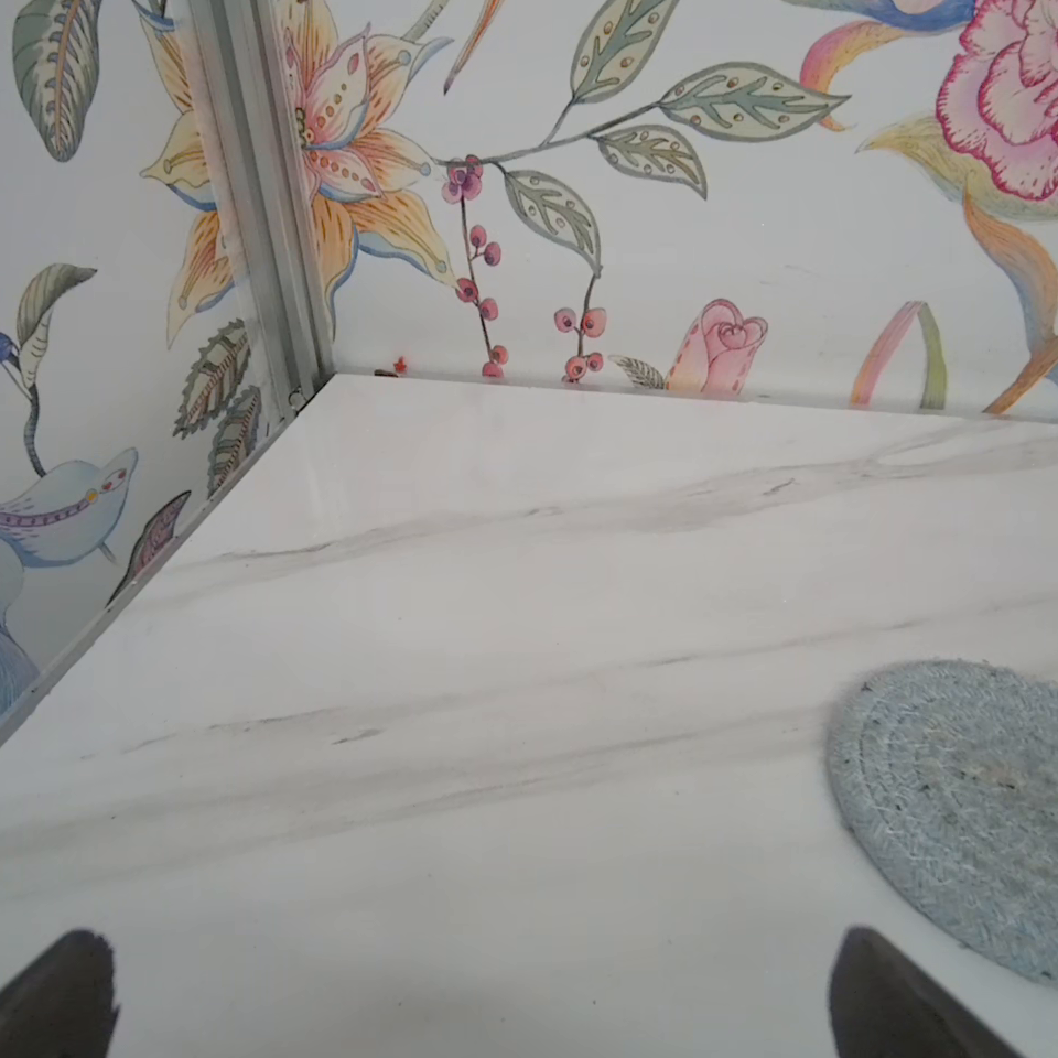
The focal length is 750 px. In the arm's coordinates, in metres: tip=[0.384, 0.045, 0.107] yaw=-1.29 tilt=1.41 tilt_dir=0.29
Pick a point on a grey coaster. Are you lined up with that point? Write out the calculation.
Grey coaster: pixel (1050, 828)
Spot straight below the gripper: below the image
Gap right in the image ≈ 0.164 m
Gap up in the image ≈ 0.081 m
Image right, in the arm's axes = (cos(yaw), sin(yaw)) = (cos(-1.29), sin(-1.29)) = (0.277, -0.961)
Image up, in the arm's axes = (-sin(yaw), cos(yaw)) = (0.961, 0.277)
Move = gap right · image right + gap up · image up = 0.164 · (0.277, -0.961) + 0.081 · (0.961, 0.277) = (0.123, -0.135) m
Goal = tip + move = (0.384, 0.045) + (0.123, -0.135) = (0.507, -0.090) m
Length of the move = √(0.123² + (-0.135)²) = 0.183 m
Lined up (within 0.02 m)? 0.183 ≥ 0.02, so no
